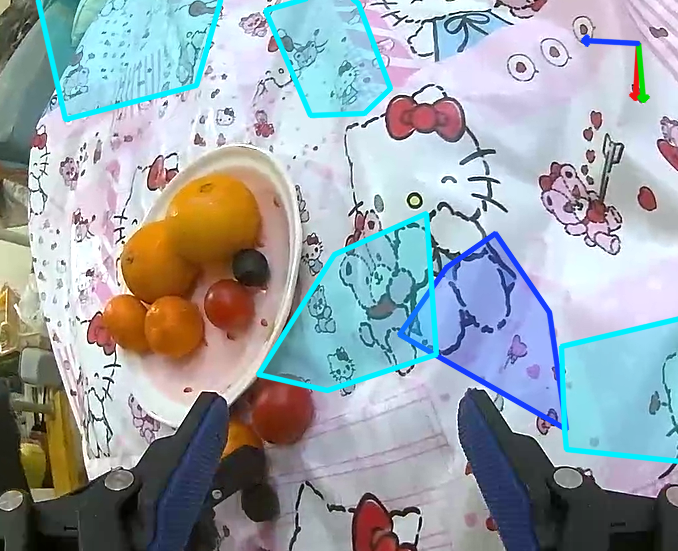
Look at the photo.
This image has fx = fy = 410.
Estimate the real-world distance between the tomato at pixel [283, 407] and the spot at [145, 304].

0.151 m

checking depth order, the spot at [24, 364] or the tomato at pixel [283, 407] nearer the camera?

the tomato at pixel [283, 407]

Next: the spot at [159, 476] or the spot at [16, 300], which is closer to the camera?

the spot at [159, 476]

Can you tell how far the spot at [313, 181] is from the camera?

0.247 m

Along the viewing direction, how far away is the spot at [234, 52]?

0.330 m

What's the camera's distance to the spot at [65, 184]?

0.448 m

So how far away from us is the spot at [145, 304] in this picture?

0.283 m

